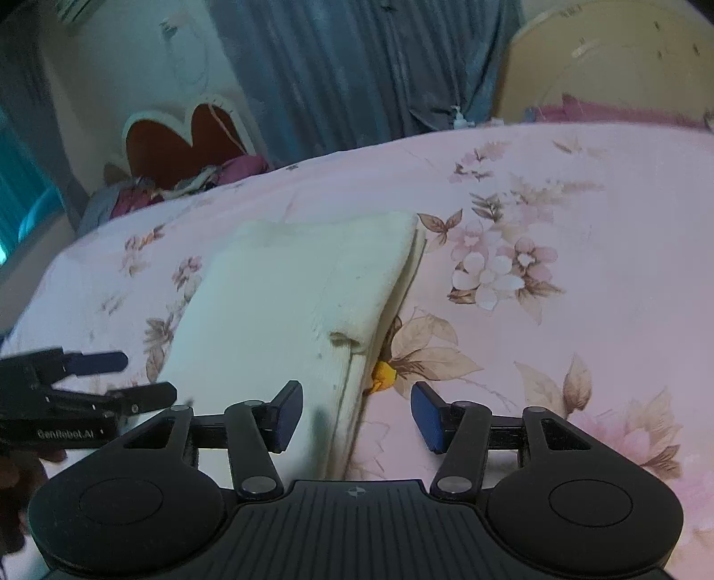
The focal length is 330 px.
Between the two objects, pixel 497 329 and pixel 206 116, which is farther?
pixel 206 116

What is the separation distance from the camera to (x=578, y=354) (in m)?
0.18

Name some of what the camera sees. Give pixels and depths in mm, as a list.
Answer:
- heart-shaped red headboard [179, 147]: 1654 mm

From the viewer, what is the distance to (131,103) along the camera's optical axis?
1.47m

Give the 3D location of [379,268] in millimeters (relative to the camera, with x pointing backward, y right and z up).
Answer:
(-243, 16, 29)

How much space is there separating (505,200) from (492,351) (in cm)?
18.2

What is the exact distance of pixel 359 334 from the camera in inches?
7.98

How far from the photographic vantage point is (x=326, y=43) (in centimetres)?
111.1

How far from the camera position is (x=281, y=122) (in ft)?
4.73

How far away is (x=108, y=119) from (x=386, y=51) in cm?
193.7

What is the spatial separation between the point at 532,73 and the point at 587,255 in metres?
1.36

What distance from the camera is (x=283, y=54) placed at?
46.03 inches

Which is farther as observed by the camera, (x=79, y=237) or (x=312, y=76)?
(x=79, y=237)

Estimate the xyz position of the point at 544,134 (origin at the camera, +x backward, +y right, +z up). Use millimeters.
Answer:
(-374, 267, 249)

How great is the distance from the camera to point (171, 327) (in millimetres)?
330

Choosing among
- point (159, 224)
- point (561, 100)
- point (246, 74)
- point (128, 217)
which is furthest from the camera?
point (246, 74)

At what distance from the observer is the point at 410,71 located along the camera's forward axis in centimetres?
115.8

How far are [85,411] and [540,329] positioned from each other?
28.4 centimetres
